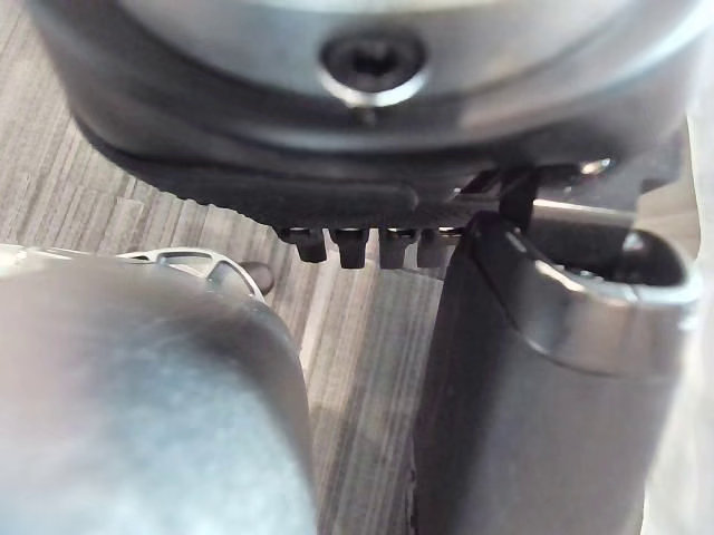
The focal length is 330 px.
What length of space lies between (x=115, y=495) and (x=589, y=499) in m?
0.134

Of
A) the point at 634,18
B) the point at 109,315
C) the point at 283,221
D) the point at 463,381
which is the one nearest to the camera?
the point at 634,18

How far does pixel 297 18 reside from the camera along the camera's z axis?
3.9 centimetres

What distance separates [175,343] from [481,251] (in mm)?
117

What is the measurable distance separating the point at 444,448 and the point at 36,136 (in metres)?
0.750

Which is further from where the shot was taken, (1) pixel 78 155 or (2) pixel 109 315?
(1) pixel 78 155

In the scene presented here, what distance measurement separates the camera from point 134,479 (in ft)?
0.379

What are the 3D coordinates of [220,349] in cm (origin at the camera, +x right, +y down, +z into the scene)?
(-6.3, 2.7, 13.9)

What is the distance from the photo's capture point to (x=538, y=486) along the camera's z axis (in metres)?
0.054

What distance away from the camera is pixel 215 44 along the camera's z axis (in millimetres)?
41

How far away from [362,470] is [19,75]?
0.870 metres

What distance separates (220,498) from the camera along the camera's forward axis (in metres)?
0.097

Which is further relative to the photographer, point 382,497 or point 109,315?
point 382,497

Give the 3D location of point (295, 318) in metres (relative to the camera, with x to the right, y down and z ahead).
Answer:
(-0.135, 0.058, 0.590)

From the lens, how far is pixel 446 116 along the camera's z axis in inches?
1.81

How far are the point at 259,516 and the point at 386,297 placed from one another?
0.524 metres

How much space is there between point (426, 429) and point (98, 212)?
0.657m

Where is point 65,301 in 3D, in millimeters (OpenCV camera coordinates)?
(-111, 6, 120)

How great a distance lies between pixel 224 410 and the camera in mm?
118

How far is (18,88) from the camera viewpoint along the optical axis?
0.507 m

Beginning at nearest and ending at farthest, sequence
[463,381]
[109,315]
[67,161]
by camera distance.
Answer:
[463,381]
[109,315]
[67,161]

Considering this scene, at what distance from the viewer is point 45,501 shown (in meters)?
0.094

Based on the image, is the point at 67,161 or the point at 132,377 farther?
the point at 67,161
